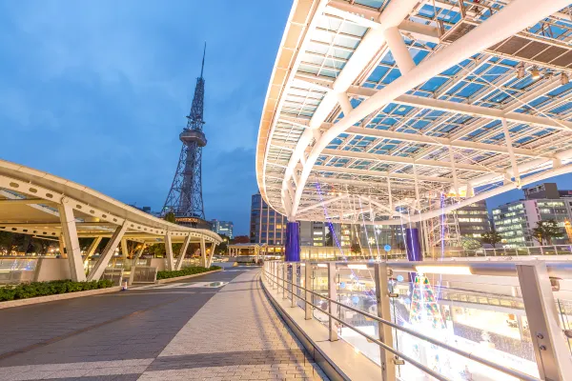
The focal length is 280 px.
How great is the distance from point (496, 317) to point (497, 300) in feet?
2.01

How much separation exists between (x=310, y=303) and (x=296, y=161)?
15870 mm

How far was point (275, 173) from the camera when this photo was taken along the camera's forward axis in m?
27.3

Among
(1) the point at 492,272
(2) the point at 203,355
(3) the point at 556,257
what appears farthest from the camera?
(3) the point at 556,257

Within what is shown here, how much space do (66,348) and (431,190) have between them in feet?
120

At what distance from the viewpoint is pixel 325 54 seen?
1086 centimetres

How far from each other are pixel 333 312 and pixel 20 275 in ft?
51.2

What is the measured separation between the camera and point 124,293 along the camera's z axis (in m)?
14.1

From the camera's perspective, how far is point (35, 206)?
15.2 m

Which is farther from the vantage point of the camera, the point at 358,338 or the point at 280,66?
the point at 280,66

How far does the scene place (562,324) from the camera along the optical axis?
1.40m

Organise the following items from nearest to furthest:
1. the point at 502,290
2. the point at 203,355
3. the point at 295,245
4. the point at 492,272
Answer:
the point at 492,272 < the point at 502,290 < the point at 203,355 < the point at 295,245

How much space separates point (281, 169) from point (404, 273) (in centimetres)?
2385

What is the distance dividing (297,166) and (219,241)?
1076 inches

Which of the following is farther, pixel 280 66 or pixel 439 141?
pixel 439 141

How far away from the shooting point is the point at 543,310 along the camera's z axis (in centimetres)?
136

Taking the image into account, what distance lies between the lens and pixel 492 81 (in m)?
12.4

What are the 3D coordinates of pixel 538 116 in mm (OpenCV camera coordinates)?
(13256, -3884, 14891)

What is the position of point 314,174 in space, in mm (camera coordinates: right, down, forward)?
(2747, -1537, 27672)

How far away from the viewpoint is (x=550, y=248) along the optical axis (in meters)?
22.4

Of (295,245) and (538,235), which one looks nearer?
(295,245)

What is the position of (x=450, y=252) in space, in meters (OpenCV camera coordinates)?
(20.17, 7.66, 34.75)

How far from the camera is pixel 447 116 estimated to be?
15.3 m
